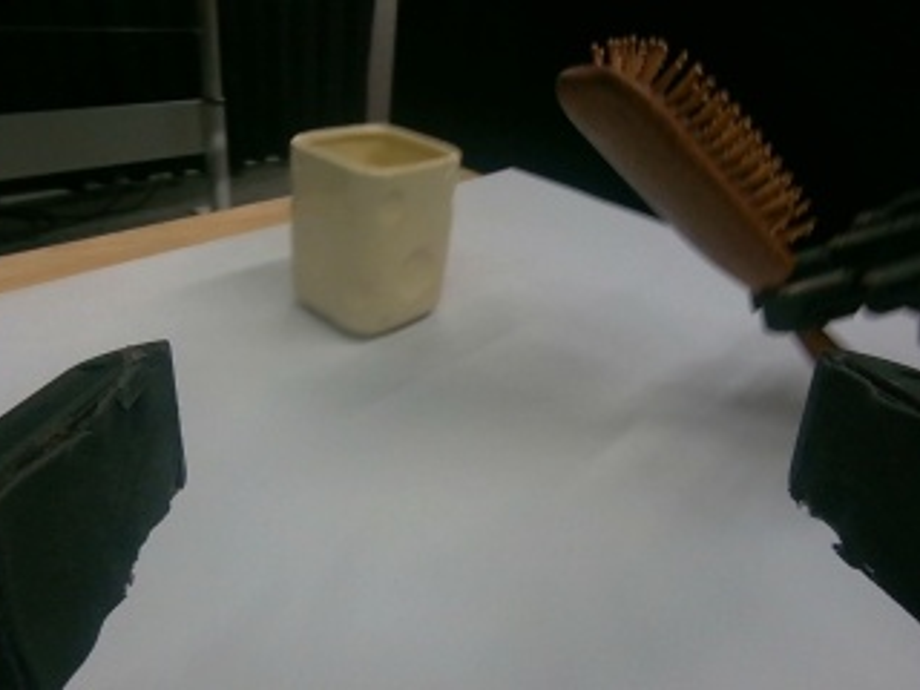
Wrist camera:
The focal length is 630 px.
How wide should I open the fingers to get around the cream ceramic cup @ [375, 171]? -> About 96mm.
